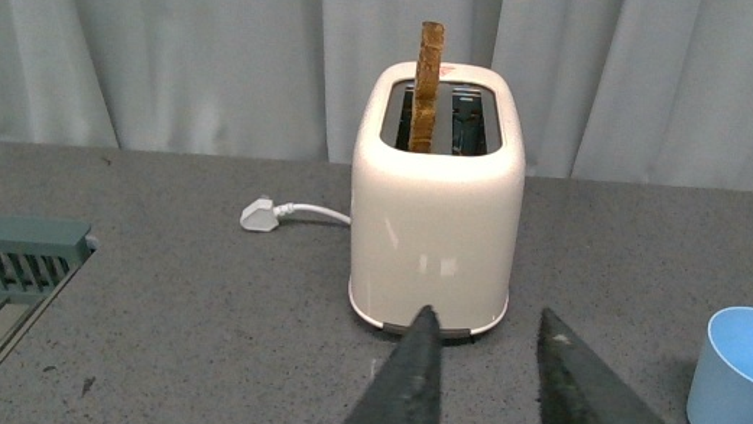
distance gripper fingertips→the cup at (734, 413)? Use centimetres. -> 35.1 cm
